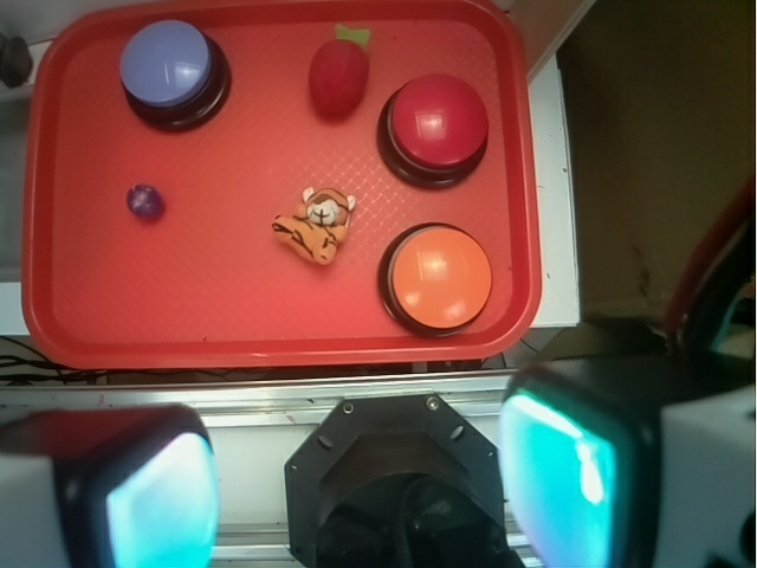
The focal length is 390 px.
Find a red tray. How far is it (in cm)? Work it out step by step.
Position in the image: (235, 320)
Endpoints: (26, 184), (535, 184)
Span in pixels = 535 - 26 = 509 px
True span ≈ 40.4 cm
Distance from the camera = focal length * true span / span in pixels = 390 * 40.4 / 509 = 31.0 cm
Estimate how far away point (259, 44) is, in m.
0.313
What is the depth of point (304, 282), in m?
0.302
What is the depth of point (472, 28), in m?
0.320
